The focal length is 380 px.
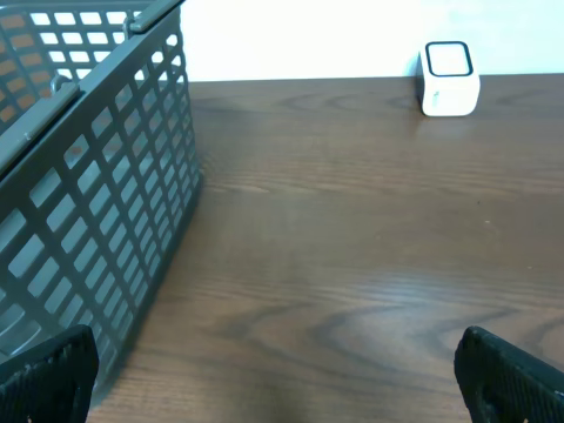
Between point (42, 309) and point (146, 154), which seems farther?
point (146, 154)

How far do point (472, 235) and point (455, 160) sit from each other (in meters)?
0.152

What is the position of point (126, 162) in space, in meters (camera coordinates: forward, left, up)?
(0.328, 0.136, 0.042)

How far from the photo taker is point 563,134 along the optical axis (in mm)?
614

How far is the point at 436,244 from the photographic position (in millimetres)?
477

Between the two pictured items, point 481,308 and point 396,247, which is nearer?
point 481,308

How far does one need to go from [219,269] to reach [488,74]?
0.664m

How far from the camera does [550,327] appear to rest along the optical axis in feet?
1.299

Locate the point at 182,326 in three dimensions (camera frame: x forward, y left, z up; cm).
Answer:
(42.1, 11.1, -12.7)

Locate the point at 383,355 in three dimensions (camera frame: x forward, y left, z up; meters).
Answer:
(0.387, -0.102, -0.145)

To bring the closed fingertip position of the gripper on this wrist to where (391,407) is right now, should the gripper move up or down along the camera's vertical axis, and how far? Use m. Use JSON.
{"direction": "down", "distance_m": 0.147}

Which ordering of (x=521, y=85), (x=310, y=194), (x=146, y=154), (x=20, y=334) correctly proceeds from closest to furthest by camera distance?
(x=20, y=334) < (x=146, y=154) < (x=310, y=194) < (x=521, y=85)

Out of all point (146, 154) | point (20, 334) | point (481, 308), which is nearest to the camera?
point (20, 334)

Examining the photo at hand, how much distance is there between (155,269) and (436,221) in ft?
1.171

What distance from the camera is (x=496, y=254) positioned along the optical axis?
46.2cm

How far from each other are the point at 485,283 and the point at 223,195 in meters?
0.358

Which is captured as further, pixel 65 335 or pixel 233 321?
pixel 233 321

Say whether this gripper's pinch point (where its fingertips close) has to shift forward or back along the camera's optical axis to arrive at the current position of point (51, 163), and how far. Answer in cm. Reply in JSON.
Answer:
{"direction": "forward", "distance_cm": 12.7}

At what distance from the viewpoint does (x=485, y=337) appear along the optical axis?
8.5 cm

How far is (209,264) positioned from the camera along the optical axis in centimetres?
47.7

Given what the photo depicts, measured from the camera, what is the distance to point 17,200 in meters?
0.203

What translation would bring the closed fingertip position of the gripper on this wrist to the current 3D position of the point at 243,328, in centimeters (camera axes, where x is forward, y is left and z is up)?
(32.0, 3.9, -9.4)

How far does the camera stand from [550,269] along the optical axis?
443mm

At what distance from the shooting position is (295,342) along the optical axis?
40.1 centimetres

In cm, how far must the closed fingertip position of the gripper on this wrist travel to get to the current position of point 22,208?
18.6

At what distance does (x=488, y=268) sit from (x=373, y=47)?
0.496 meters

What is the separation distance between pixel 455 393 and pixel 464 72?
51.4cm
